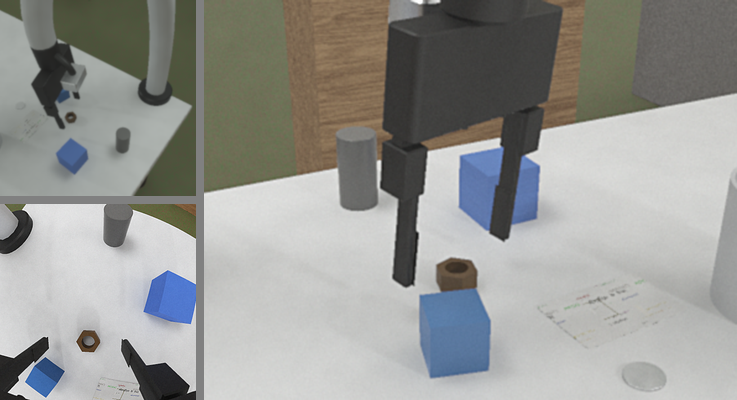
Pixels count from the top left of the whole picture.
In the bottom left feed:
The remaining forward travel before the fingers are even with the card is 1.3 centimetres.
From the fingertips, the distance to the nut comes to 1.5 centimetres.
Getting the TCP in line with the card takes 4.6 centimetres right and 8.3 centimetres down.
